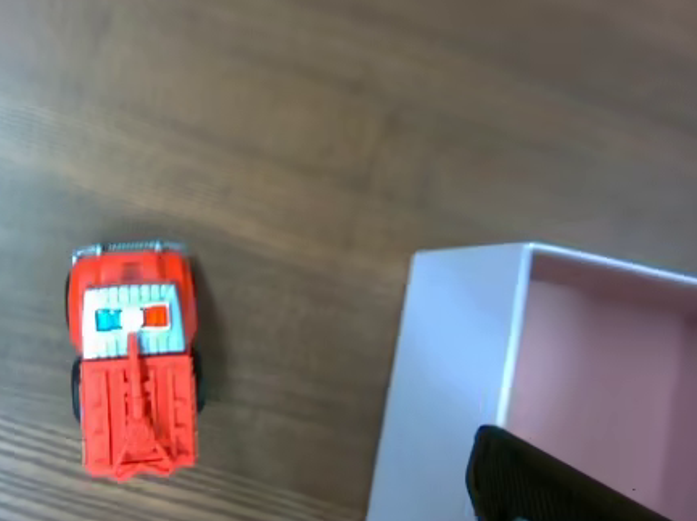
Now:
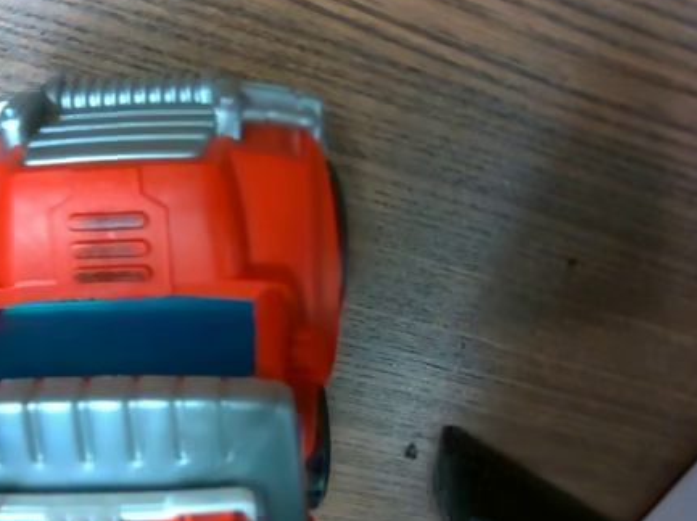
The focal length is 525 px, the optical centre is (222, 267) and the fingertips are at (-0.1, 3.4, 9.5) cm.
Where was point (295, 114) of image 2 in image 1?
[176, 249]
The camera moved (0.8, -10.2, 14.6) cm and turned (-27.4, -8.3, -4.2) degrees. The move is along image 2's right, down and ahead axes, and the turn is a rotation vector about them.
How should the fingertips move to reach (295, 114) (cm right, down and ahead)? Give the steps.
Same point in image 1: (176, 249)
Lens distortion: small
With the camera's turn undone = (176, 249) rotated by (27.4, 8.3, 4.2) degrees = (265, -29)
Shift in y = -29 - 114 = -143 px
Pixels from centre = -29 - 267 = -296 px
Depth = (focal length * move down - pixels from centre * move ahead) / shift = (525 * (-10.2) - (-296) * 14.6) / (-143) = (-5355 - (-4321.6)) / (-143) = -1033.4 / (-143) = 7.2 cm
Right of the camera = (x - centre x) * depth / focal length = (295 - 222) * 7.2 / 525 = 1.0 cm
Down from the camera = (y - centre y) * depth / focal length = (114 - 267) * 7.2 / 525 = -2.1 cm
From the fingertips = (right, down, depth) - fingertips = (1.0, -2.1, 7.2) - (-0.1, 3.4, 9.5) = (1.1, -5.5, -2.3) cm
Is that point where the fingertips would close? no
